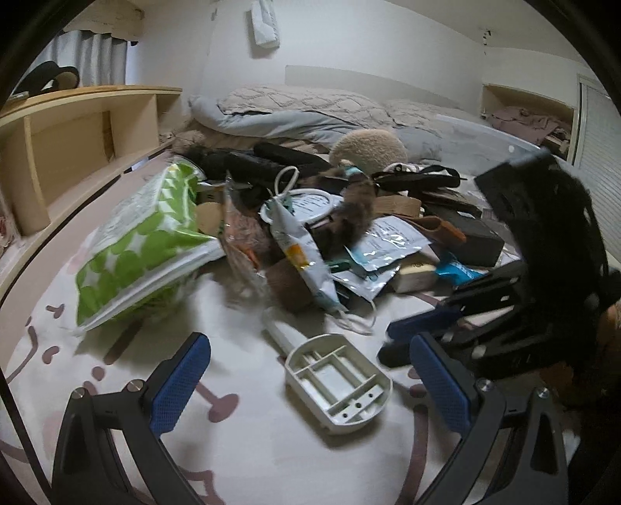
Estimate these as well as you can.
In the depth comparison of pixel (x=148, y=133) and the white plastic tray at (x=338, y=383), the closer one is the white plastic tray at (x=338, y=383).
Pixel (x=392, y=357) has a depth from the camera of 14 centimeters.
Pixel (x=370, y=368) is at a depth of 13 centimeters.
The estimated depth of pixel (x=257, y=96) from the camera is 70 centimeters.
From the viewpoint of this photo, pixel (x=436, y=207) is 30 centimeters away.
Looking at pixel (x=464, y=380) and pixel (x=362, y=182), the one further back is pixel (x=362, y=182).
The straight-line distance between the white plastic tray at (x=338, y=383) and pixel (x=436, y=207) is 29 centimeters.
